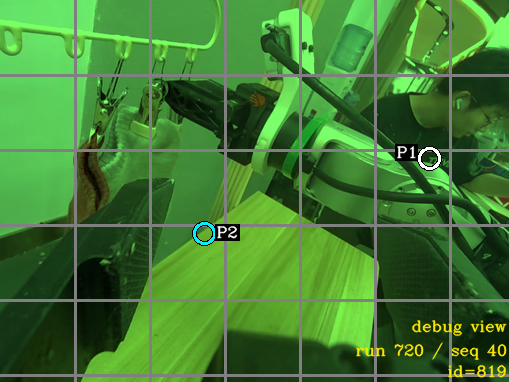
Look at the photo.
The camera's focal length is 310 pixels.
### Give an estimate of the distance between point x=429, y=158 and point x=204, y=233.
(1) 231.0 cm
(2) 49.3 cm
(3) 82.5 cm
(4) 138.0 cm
(3) 82.5 cm

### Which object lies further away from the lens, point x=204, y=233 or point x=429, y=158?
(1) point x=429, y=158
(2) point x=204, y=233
(1) point x=429, y=158

